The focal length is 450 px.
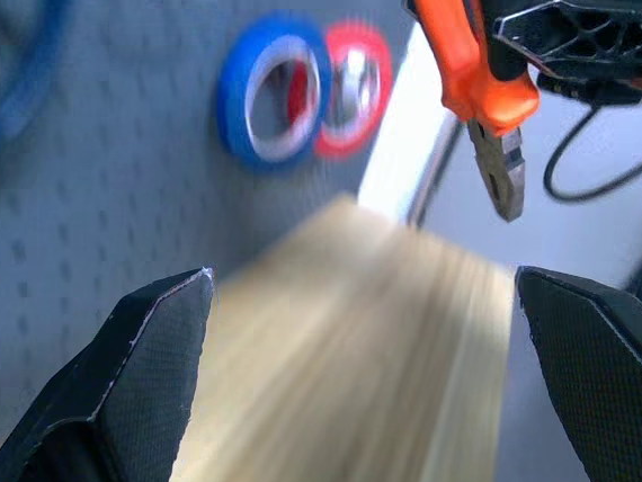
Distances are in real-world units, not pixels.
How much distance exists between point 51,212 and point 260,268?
0.787ft

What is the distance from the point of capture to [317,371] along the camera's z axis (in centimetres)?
36.8

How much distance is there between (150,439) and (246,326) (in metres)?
0.321

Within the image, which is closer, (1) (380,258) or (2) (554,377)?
(2) (554,377)

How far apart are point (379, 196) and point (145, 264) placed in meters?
0.451

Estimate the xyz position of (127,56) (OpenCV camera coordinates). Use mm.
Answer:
(-104, -99, 238)

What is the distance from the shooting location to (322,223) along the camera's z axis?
0.583 m

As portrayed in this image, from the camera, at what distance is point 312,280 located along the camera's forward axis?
468 mm

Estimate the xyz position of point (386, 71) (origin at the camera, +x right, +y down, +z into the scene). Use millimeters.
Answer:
(67, -174, 455)

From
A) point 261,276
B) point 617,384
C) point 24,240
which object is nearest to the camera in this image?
point 617,384

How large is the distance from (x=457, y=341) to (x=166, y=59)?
36.3 cm

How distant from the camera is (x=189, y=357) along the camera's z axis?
3.57 inches

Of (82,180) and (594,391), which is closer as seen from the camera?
(594,391)

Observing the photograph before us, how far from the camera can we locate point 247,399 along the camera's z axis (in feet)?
1.076

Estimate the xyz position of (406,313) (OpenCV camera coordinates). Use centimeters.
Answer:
(8.9, 7.6, 46.5)

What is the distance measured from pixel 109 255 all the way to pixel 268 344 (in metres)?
0.149

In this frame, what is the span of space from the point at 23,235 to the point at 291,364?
216 millimetres

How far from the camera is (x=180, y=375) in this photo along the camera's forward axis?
85 mm

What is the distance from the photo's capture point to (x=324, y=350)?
1.277 feet

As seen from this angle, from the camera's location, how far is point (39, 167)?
0.724 feet

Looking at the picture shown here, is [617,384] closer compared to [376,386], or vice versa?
[617,384]

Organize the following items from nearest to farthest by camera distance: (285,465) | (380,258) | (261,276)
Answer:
(285,465)
(261,276)
(380,258)

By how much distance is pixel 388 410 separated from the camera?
353 millimetres
